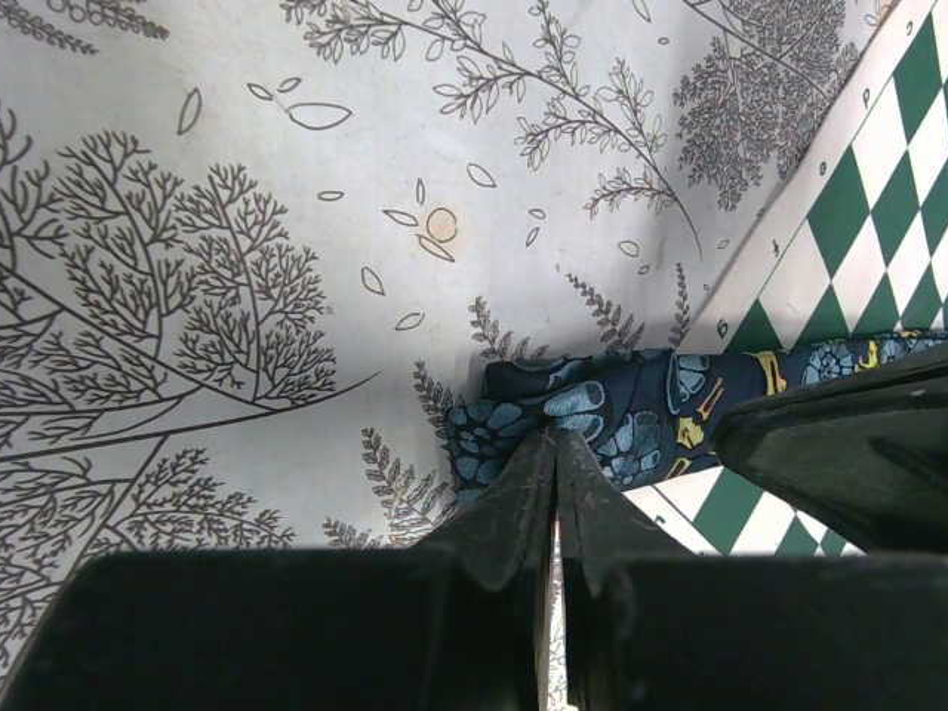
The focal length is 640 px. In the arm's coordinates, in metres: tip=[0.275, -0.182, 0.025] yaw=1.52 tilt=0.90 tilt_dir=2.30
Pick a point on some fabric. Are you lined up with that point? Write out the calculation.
Fabric: pixel (646, 400)
Where the gripper would land if lowered straight down: (511, 422)
Offset right in the picture ≈ 0.033 m
Offset up in the picture ≈ 0.003 m
Picture right, in the arm's axes = (cos(yaw), sin(yaw)) = (cos(1.52), sin(1.52)) = (0.051, 0.999)
Picture up, in the arm's axes = (-sin(yaw), cos(yaw)) = (-0.999, 0.051)
Move = offset right × picture right + offset up × picture up = 0.033 × (0.051, 0.999) + 0.003 × (-0.999, 0.051) = (-0.001, 0.033) m
New position = tip + move = (0.275, -0.182) + (-0.001, 0.033) = (0.274, -0.149) m
Length of the move = √((-0.001)² + 0.033²) = 0.033 m
Lined up (within 0.02 m)? 0.033 ≥ 0.02, so no
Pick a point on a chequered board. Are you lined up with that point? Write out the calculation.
Chequered board: pixel (882, 251)
Where the gripper would land if lowered straight down: (511, 422)
Offset right in the picture ≈ 0.202 m
Offset up in the picture ≈ 0.029 m
Picture right, in the arm's axes = (cos(yaw), sin(yaw)) = (cos(1.52), sin(1.52)) = (0.051, 0.999)
Picture up, in the arm's axes = (-sin(yaw), cos(yaw)) = (-0.999, 0.051)
Move = offset right × picture right + offset up × picture up = 0.202 × (0.051, 0.999) + 0.029 × (-0.999, 0.051) = (-0.019, 0.203) m
New position = tip + move = (0.275, -0.182) + (-0.019, 0.203) = (0.256, 0.021) m
Length of the move = √((-0.019)² + 0.203²) = 0.204 m
Lined up (within 0.02 m)? 0.204 ≥ 0.02, so no
